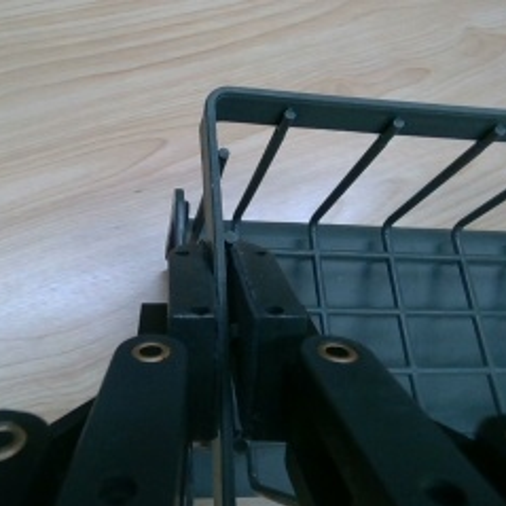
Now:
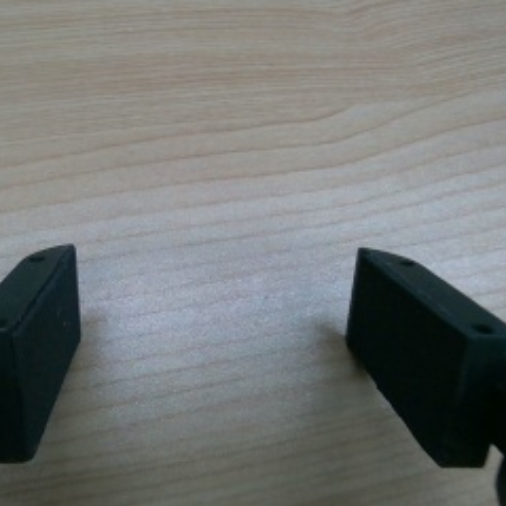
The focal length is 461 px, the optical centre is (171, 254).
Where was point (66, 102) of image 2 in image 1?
out of view
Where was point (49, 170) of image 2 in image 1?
out of view
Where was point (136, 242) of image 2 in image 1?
out of view
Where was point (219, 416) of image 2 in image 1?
out of view
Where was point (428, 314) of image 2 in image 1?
on the gripper
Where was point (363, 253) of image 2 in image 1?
on the gripper
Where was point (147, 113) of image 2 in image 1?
out of view
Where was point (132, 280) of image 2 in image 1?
out of view
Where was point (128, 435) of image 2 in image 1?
out of view
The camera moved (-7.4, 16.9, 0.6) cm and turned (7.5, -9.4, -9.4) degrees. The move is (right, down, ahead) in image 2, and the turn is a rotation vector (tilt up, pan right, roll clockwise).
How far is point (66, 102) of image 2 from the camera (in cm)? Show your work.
Match in image 1: out of view, so can't triangulate
Depth by eye ≈ 15.2 cm
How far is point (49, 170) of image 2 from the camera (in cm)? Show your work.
Match in image 1: out of view, so can't triangulate
Depth by eye ≈ 13.9 cm
